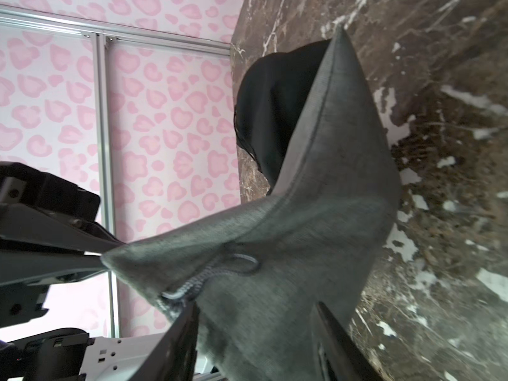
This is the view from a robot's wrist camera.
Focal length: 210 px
- Camera's view: is rightward or leftward the way to push the grey pouch so it ends up touching the thin grey drawstring?
A) rightward
B) leftward
- B
- Suppose the grey pouch gets towed away from the thin grey drawstring. Which side of the grey pouch is at the front, right or left?
A) left
B) right
- B
